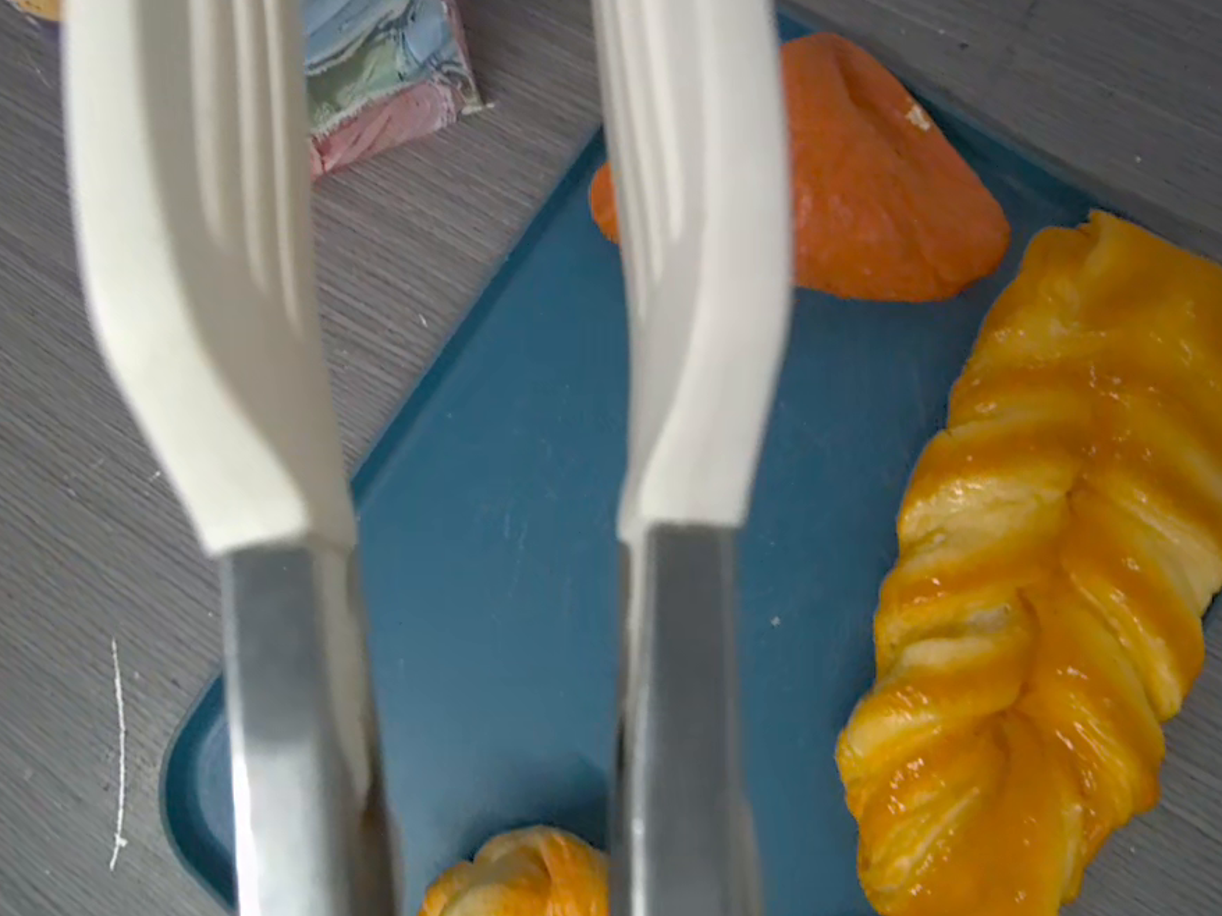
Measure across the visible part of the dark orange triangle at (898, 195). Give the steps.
Real size ≈ 8.3 cm
Opposite edges: (890, 72), (905, 300)
Apparent size = √((905 - 890)² + (300 - 72)²) = 228 px
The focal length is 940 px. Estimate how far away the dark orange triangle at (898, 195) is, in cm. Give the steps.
Distance = focal length × real size / apparent size = 940 × 8.3 / 228 = 34.2 cm
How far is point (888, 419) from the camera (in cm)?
34.2
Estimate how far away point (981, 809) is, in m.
0.28
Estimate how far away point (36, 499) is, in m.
0.39
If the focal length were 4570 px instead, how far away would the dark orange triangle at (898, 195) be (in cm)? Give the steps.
Distance = focal length × real size / apparent size = 4570 × 8.3 / 228 = 166.4 cm
